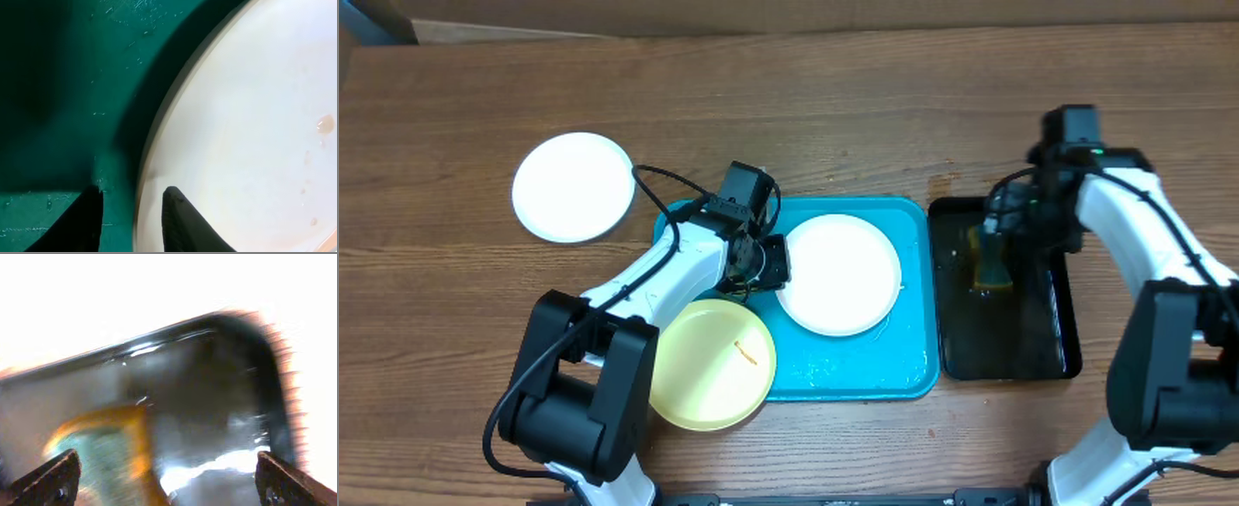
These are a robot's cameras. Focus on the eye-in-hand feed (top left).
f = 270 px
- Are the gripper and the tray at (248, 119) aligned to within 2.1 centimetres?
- no
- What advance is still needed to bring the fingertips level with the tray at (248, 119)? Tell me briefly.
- 2.3 centimetres along the approach axis.
